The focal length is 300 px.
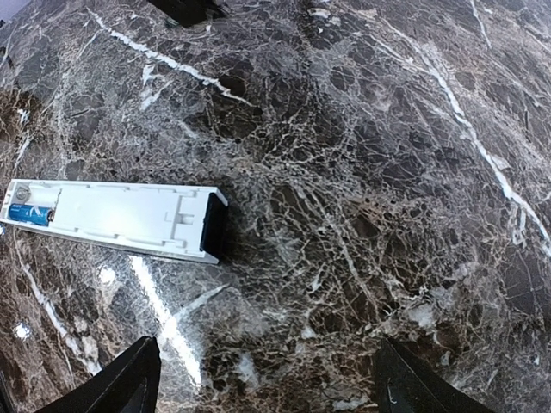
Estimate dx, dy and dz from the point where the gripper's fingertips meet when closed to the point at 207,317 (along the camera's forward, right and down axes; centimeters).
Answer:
(3.0, -2.7, -0.3)

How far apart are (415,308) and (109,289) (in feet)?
0.48

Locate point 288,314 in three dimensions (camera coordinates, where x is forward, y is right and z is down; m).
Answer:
(0.120, 0.009, 0.046)

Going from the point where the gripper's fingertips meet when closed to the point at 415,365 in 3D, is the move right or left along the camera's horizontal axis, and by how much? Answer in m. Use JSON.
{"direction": "right", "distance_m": 0.043}

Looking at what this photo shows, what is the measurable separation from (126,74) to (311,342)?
0.682 ft

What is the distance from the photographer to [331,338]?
11.4 cm

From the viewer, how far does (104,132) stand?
16.8 centimetres

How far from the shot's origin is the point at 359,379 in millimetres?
107

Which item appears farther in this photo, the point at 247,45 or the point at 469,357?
the point at 247,45

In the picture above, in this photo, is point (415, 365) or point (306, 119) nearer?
point (415, 365)

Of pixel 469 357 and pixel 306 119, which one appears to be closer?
pixel 469 357

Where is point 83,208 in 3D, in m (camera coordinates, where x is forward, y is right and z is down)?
(0.124, -0.089, 0.001)

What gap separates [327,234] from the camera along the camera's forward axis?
12.9cm

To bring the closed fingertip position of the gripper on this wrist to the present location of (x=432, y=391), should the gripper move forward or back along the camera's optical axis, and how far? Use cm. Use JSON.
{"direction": "back", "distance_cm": 3.7}

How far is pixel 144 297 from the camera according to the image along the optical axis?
0.13 m

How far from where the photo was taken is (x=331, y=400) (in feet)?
0.34

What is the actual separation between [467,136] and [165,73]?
0.626ft

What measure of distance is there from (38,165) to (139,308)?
0.455 feet

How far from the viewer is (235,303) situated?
0.409 ft

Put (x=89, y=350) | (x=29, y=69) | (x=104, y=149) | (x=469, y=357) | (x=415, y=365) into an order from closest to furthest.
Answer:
(x=415, y=365) → (x=469, y=357) → (x=89, y=350) → (x=104, y=149) → (x=29, y=69)

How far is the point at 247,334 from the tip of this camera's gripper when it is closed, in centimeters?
2.8

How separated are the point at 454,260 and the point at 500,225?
35 millimetres

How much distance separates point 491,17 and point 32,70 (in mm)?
444

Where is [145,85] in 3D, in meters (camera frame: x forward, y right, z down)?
(0.176, -0.082, -0.082)

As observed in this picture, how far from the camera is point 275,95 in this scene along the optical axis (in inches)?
6.21

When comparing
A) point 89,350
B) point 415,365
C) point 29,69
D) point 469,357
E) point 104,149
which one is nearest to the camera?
point 415,365

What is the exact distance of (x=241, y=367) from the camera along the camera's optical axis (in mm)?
115
